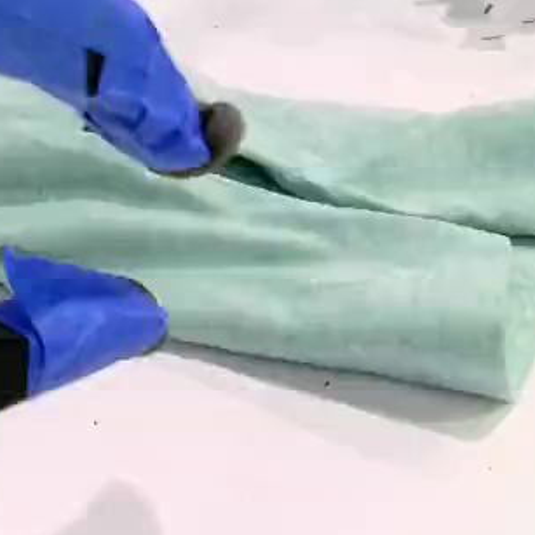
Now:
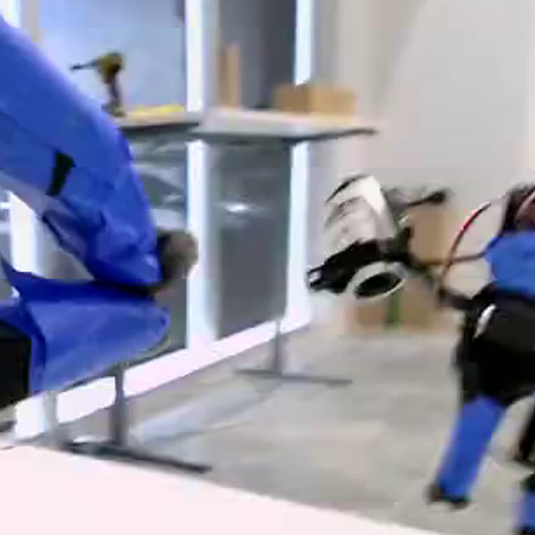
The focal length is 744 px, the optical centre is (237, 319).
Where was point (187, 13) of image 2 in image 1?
out of view
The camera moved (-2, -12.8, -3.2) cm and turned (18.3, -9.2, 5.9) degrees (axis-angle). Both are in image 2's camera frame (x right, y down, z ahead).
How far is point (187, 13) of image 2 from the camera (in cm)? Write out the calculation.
In image 1: out of view, so can't triangulate
Depth by eye ~ 222.1 cm
